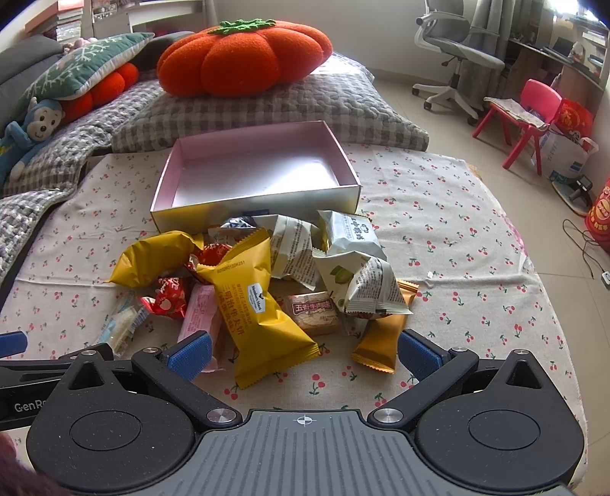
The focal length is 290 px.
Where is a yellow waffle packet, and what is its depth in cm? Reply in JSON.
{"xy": [256, 301], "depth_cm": 20.9}
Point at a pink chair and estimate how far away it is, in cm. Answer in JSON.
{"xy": [526, 111], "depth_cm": 104.6}
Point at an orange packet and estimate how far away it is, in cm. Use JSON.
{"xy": [381, 336], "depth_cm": 24.0}
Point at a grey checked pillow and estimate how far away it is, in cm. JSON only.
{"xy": [275, 103], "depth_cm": 45.7}
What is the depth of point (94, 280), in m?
0.285
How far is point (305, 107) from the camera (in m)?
0.456
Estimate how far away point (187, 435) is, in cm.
4.7
